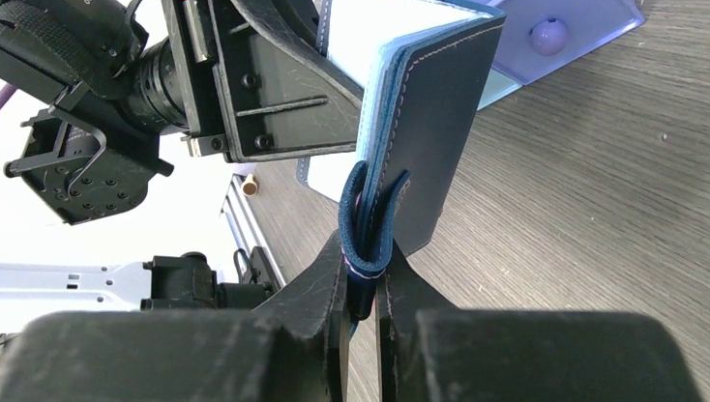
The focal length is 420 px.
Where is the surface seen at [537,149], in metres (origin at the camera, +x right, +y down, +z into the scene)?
(0.114, -0.032, 0.255)

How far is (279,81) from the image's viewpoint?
0.644 feet

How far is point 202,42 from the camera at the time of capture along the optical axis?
194mm

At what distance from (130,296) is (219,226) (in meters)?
0.363

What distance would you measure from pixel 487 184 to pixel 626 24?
121 mm

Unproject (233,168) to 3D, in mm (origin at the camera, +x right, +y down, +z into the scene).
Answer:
(-217, -58, 758)

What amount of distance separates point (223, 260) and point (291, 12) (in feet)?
1.926

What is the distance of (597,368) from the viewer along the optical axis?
0.031 meters

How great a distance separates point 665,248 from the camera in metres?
0.189

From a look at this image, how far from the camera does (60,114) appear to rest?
25.2 centimetres

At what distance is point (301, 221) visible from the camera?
512 mm

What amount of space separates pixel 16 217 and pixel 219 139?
0.191 metres

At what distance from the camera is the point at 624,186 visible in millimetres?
208

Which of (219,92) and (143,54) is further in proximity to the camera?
(143,54)

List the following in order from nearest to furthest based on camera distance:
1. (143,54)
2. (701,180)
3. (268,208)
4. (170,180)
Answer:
1. (701,180)
2. (143,54)
3. (268,208)
4. (170,180)

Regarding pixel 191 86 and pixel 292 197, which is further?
pixel 292 197

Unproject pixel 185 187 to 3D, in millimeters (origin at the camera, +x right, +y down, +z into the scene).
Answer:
(-294, -23, 738)

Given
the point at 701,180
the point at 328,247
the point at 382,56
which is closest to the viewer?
the point at 382,56

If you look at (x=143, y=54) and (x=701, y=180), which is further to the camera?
(x=143, y=54)

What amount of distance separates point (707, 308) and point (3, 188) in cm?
39.4

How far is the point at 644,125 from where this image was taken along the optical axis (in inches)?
8.05

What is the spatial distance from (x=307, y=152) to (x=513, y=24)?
0.128 m

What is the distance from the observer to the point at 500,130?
0.281 metres
